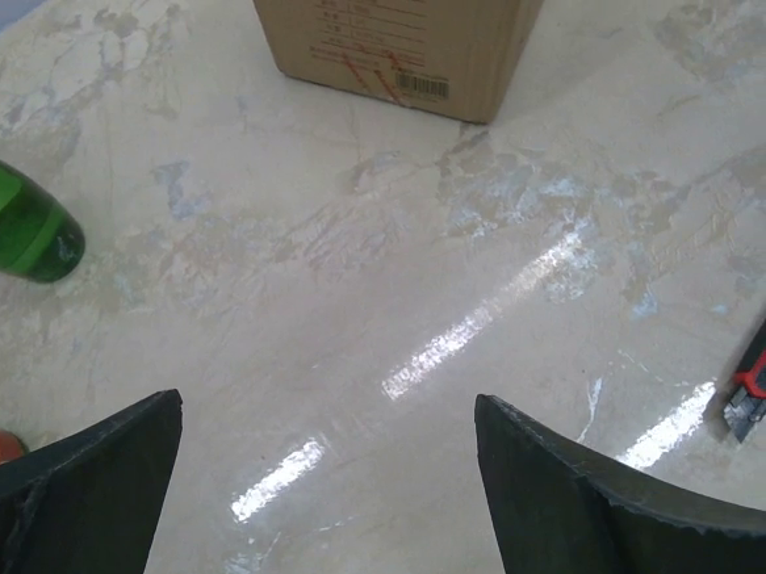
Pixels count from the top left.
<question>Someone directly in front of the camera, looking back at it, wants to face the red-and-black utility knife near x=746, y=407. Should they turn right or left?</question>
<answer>left</answer>
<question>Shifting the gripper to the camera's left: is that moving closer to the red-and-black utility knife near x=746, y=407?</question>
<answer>no</answer>
